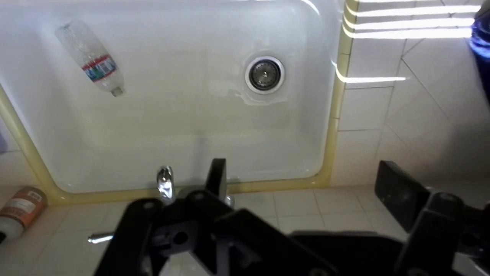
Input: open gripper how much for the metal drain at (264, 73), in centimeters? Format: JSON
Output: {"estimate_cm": 10}
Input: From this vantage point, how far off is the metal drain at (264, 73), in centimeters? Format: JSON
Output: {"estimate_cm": 75}
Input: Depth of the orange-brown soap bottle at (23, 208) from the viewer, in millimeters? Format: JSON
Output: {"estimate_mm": 671}
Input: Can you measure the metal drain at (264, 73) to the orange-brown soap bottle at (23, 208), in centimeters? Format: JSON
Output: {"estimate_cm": 68}
